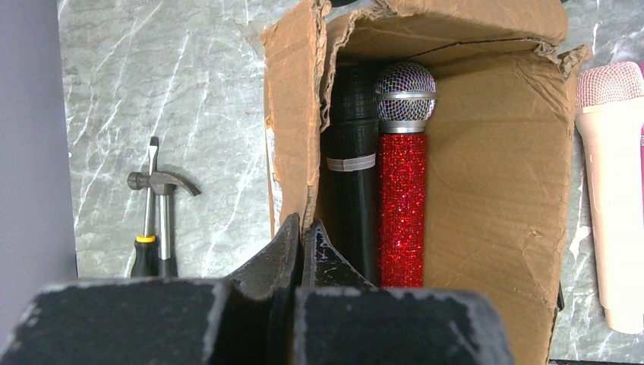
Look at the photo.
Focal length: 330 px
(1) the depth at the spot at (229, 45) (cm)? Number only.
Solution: 31.0
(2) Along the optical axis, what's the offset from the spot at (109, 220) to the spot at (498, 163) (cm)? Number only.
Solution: -12.0
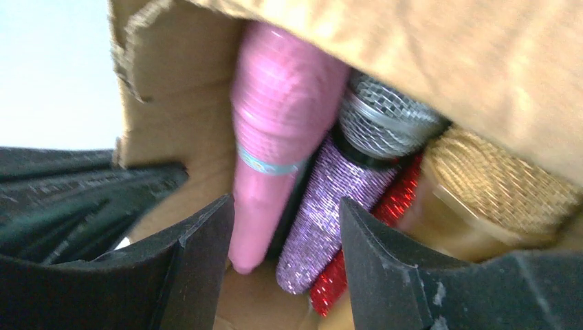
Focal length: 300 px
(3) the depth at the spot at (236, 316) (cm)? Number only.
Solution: 23.7
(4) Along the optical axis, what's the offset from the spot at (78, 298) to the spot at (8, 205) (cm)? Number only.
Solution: 4.7
